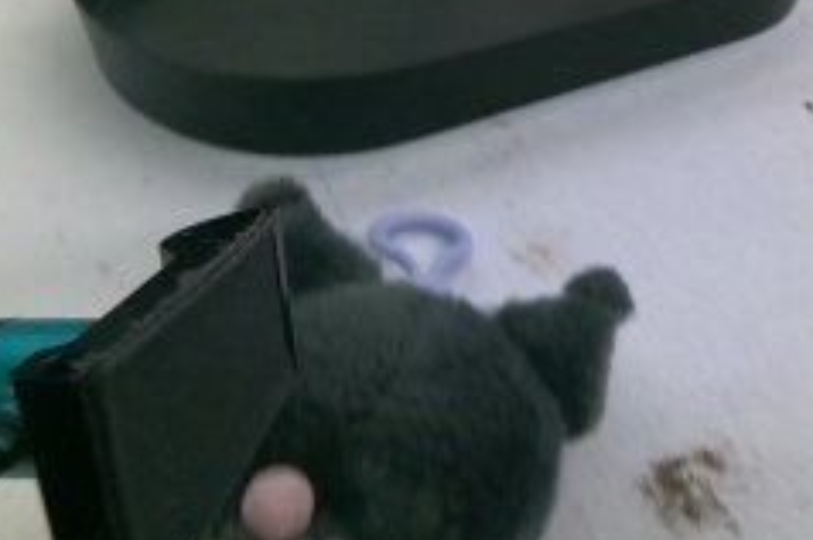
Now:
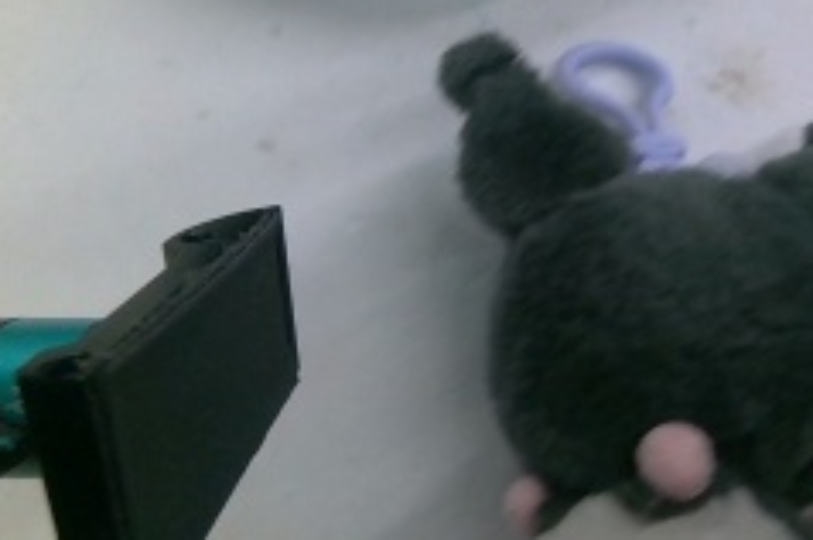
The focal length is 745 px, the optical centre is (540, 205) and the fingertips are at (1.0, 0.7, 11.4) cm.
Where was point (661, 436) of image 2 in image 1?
[265, 477]
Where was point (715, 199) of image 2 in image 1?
[403, 302]
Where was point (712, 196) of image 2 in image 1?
[402, 300]
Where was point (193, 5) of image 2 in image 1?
[88, 158]
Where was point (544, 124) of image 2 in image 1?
[303, 245]
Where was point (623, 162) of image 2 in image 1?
[363, 280]
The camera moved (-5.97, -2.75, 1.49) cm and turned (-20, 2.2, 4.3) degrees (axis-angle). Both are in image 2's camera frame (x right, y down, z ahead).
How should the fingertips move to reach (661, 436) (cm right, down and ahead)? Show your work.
Same point in image 1: (265, 477)
Lens distortion: small
Without the rotation = (265, 477) rotated by (20, -2.2, -4.3) degrees = (262, 227)
Disparity in x = 262 − 661 = -399 px
Pixels from centre = 262 − 540 = -278 px
Depth = (focal length × move right − pixels from centre × move ahead) ÷ disparity = (745 × (-5.97) − (-278) × 1.49) ÷ (-399) = (-4447.65 − (-414.22)) ÷ (-399) = -4033.43 ÷ (-399) = 10.1 cm
Right of the camera = (x − centre x) × depth ÷ focal length = (661 − 540) × 10.1 ÷ 745 = 1.6 cm
Down from the camera = (y − centre y) × depth ÷ focal length = (436 − 205) × 10.1 ÷ 745 = 3.1 cm
Offset = (right, down, depth) − fingertips = (1.6, 3.1, 10.1) − (1.0, 0.7, 11.4) = (0.6, 2.4, -1.3) cm
Between the fingers? no
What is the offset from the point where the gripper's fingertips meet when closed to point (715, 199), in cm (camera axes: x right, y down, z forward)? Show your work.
Same point in image 1: (403, 302)
Lens distortion: small
Without the rotation = (403, 302) rotated by (20, -2.2, -4.3) degrees = (369, 50)
Disparity in x = 369 − 715 = -346 px
Pixels from centre = 369 − 540 = -171 px
Depth = (focal length × move right − pixels from centre × move ahead) ÷ disparity = (745 × (-5.97) − (-171) × 1.49) ÷ (-346) = (-4447.65 − (-254.79)) ÷ (-346) = -4192.86 ÷ (-346) = 12.1 cm
Right of the camera = (x − centre x) × depth ÷ focal length = (715 − 540) × 12.1 ÷ 745 = 2.8 cm
Down from the camera = (y − centre y) × depth ÷ focal length = (199 − 205) × 12.1 ÷ 745 = -0.1 cm
Offset = (right, down, depth) − fingertips = (2.8, -0.1, 12.1) − (1.0, 0.7, 11.4) = (1.8, -0.8, 0.7) cm
Between the fingers? maybe
